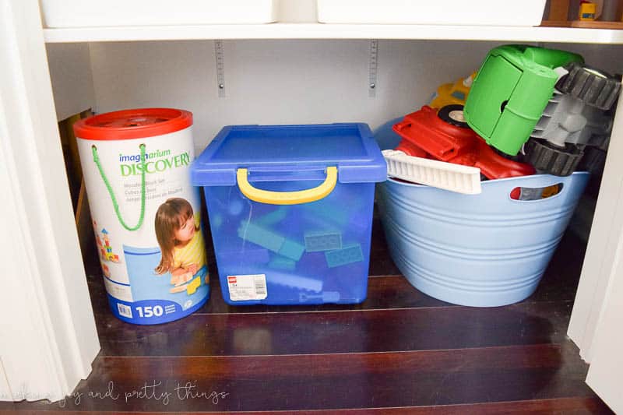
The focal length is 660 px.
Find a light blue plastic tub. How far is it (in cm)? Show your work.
Location: (476, 236)
Edges: (388, 244), (564, 228)
Span in the image = sqrt((564 - 388)**2 + (244 - 228)**2) = 177 px
Physical span ~ 31.6 cm
Distance = focal length * physical span / span in the image = 660 * 31.6 / 177 = 117.8 cm
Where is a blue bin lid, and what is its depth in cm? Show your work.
Location: (290, 152)
Edges: (192, 163), (379, 149)
Span in the image = sqrt((379 - 192)**2 + (163 - 149)**2) = 188 px
Physical span ~ 33.7 cm
Distance = focal length * physical span / span in the image = 660 * 33.7 / 188 = 118.3 cm
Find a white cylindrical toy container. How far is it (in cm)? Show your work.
Location: (146, 212)
Edges: (128, 110), (163, 321)
Span in the image = sqrt((163 - 128)**2 + (321 - 110)**2) = 214 px
Physical span ~ 36.4 cm
Distance = focal length * physical span / span in the image = 660 * 36.4 / 214 = 112.3 cm
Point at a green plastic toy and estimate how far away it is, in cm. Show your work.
Location: (513, 93)
Edges: (482, 136), (544, 49)
Span in the image = sqrt((544 - 482)**2 + (136 - 49)**2) = 107 px
Physical span ~ 17.2 cm
Distance = focal length * physical span / span in the image = 660 * 17.2 / 107 = 106.1 cm
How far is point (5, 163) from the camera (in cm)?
89.6
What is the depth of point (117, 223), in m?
1.101
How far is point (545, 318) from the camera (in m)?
1.190
